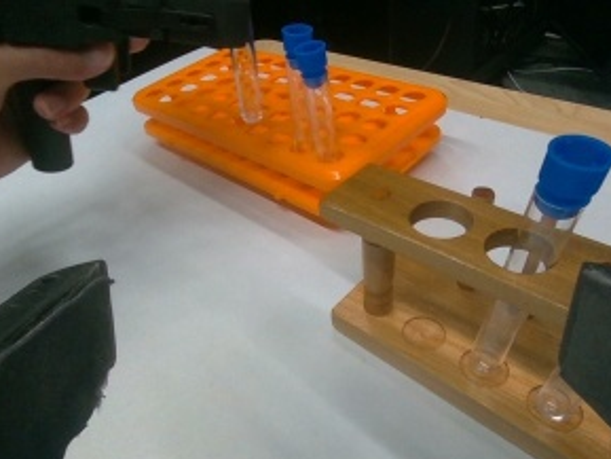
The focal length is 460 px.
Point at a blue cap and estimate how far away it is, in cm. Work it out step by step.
Location: (580, 157)
Edges: (544, 159), (594, 190)
Apparent size = sqrt((594 - 544)**2 + (190 - 159)**2) = 59 px
Real size ~ 1.5 cm
Distance = focal length * real size / apparent size = 460 * 1.5 / 59 = 11.7 cm
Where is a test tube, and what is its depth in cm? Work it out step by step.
Location: (309, 49)
Edges: (309, 41), (326, 162)
Apparent size = sqrt((326 - 309)**2 + (162 - 41)**2) = 122 px
Real size ~ 6.8 cm
Distance = focal length * real size / apparent size = 460 * 6.8 / 122 = 25.6 cm
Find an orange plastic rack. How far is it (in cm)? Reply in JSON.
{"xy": [387, 111], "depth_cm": 31.9}
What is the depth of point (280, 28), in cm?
157.7
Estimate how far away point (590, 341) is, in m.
0.080
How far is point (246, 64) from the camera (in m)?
0.262
